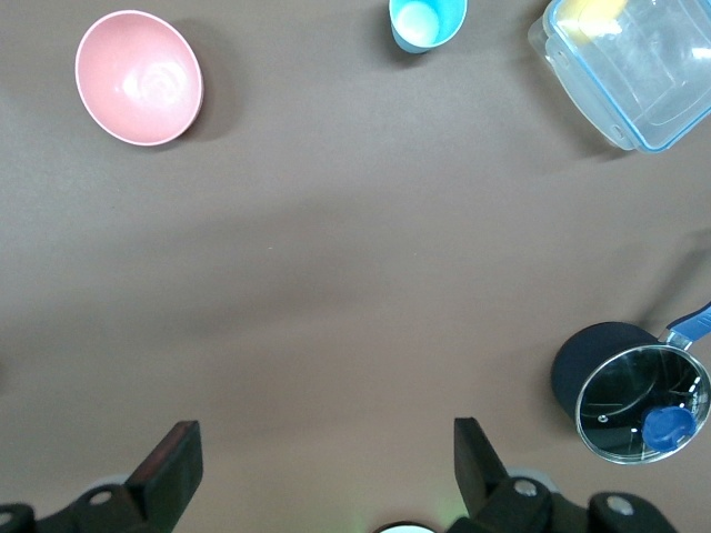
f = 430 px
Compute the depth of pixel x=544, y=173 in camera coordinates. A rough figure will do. 542 mm or so.
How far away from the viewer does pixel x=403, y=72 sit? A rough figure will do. 510 mm, roughly.
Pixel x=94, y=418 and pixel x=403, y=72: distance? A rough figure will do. That's roughly 648 mm.
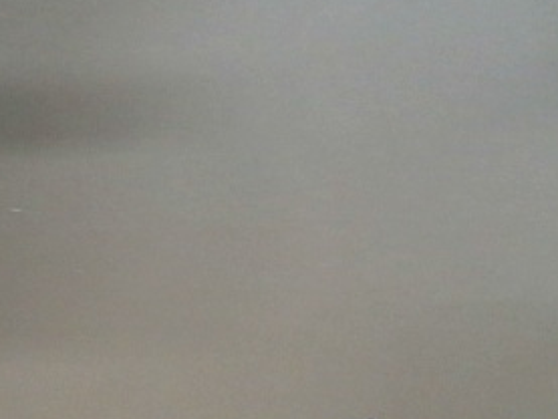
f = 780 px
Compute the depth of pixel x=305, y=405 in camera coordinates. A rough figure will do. 537 mm or so.
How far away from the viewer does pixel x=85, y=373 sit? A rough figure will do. 504 mm, roughly.
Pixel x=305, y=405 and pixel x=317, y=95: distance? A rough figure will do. That's roughly 215 mm.
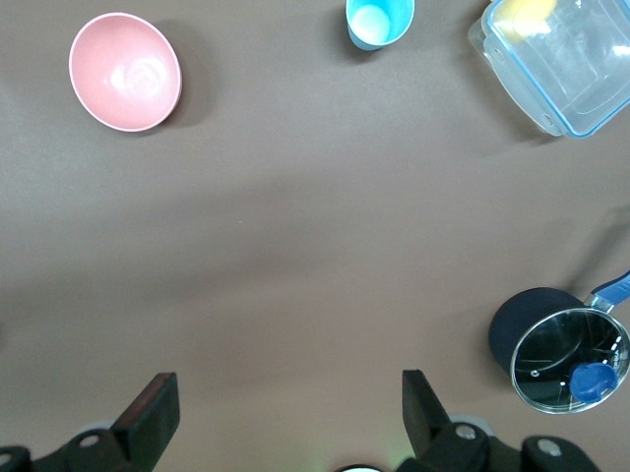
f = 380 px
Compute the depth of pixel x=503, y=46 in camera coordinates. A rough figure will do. 447 mm or so.
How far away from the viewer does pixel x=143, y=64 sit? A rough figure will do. 498 mm, roughly.
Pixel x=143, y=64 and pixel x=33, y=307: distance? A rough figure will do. That's roughly 419 mm.
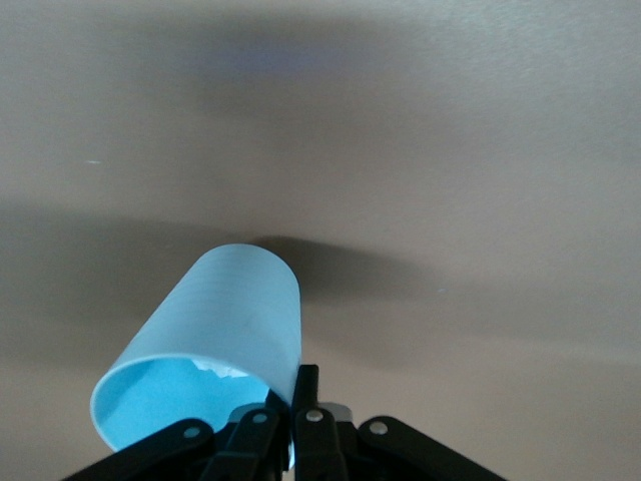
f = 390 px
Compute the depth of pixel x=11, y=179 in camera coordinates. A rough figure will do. 197 mm or so.
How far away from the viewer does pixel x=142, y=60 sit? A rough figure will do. 163 mm, roughly.
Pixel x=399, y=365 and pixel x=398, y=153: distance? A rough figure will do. That's roughly 128 mm.
